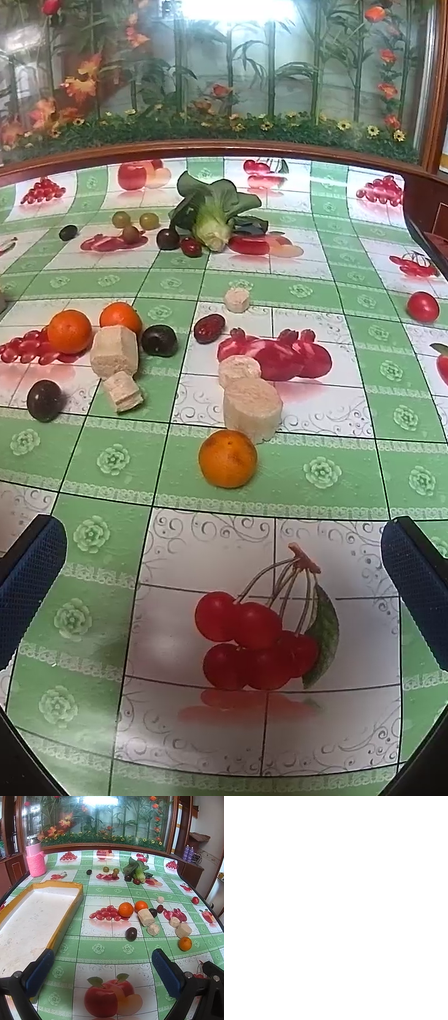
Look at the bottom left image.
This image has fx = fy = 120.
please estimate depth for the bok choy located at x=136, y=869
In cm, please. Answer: around 43.4 cm
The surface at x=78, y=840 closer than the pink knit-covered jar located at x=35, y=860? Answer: no
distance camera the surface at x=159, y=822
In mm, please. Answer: around 1064 mm
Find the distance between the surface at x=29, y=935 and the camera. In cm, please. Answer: around 20.3 cm
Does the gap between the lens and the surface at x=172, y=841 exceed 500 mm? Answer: yes
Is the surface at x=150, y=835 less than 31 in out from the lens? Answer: no
